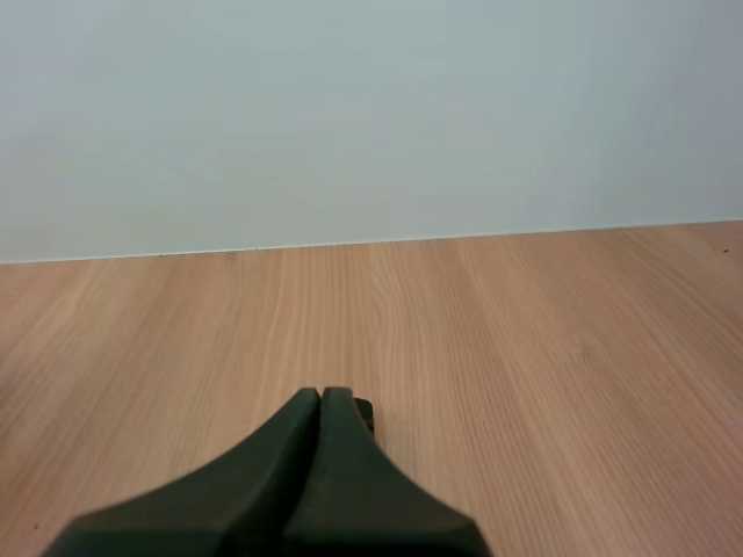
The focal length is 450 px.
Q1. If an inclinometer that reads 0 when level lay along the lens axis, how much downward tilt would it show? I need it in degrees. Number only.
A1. 34

